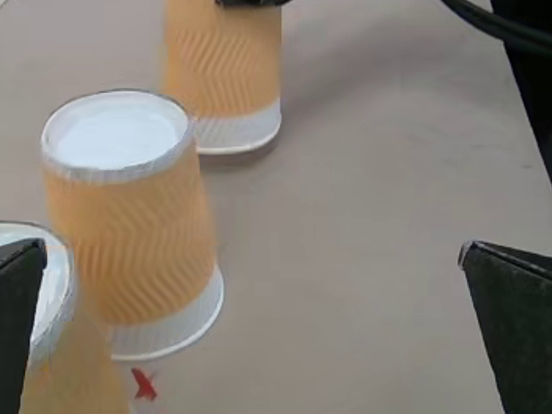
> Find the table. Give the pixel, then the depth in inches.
(373,205), 12.8 inches
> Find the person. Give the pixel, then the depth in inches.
person not visible
